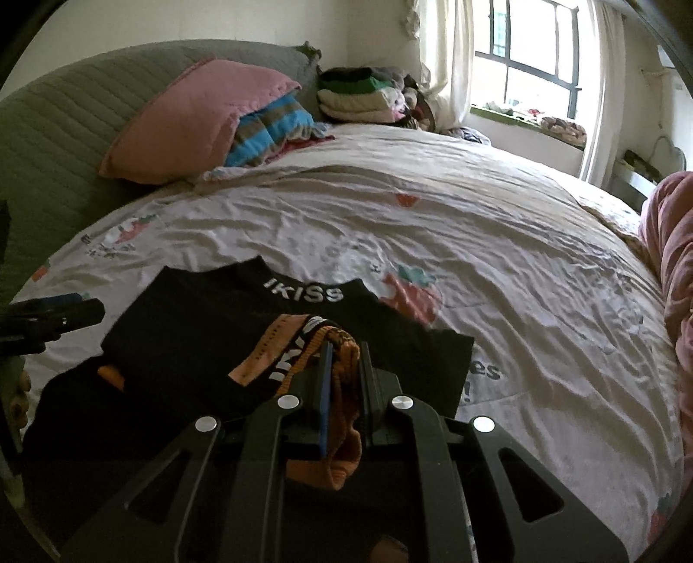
Tell me how much more distant point x=438, y=141 is than point x=254, y=237. Give it in m. Round it. Leave out the unit.
Answer:
0.71
How far is point x=416, y=311 located from point x=233, y=264 (m)? Round it. Leave out the unit.
Answer:
0.23
Please tell me the depth of point x=345, y=109 as seen from the camera. Give it in m. Round it. Leave out the unit.
Answer:
1.43
how much deeper in the frame is point x=457, y=160 than point x=168, y=269
Give it in m. Round it. Leave out the unit.
Answer:
0.54
Please give distance of point x=168, y=269 from point x=254, y=237. Give it in m. Round it. Leave out the unit.
Answer:
0.14
